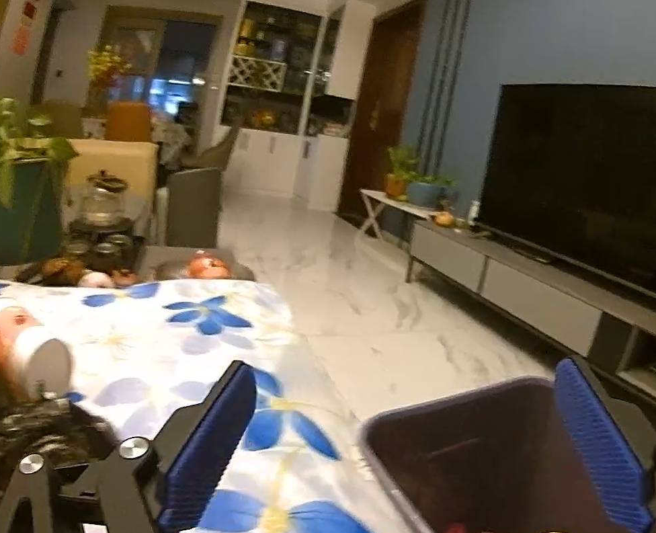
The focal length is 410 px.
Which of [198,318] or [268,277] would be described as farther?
[268,277]

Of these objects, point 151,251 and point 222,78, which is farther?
point 222,78

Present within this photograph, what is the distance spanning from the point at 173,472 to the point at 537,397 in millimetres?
379

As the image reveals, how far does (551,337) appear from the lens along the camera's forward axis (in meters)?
1.34

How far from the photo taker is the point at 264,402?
0.27 metres

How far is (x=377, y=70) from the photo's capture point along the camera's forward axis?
12.226ft

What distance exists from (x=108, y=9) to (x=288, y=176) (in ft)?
10.18

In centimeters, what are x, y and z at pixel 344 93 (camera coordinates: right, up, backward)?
(12.3, 182.5, -407.0)

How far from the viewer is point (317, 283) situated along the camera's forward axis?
2164 mm

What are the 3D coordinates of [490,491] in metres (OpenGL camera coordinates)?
(0.162, -0.244, -0.365)

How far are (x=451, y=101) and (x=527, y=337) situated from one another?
1689mm

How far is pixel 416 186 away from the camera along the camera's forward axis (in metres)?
2.46

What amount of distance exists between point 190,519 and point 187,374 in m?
0.23

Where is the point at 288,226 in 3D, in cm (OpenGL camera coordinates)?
(-33.2, 32.2, -335.0)

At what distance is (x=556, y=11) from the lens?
63.54 inches

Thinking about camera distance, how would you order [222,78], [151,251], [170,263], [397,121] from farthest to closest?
1. [222,78]
2. [397,121]
3. [151,251]
4. [170,263]

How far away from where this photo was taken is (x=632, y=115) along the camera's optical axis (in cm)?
118.3

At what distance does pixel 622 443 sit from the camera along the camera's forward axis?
63mm

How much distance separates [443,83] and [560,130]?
4.333 ft

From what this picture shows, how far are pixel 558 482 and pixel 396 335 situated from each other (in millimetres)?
1353

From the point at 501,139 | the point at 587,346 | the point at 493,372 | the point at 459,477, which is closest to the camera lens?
the point at 459,477

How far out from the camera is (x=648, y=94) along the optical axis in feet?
3.60

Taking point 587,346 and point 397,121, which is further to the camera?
point 397,121
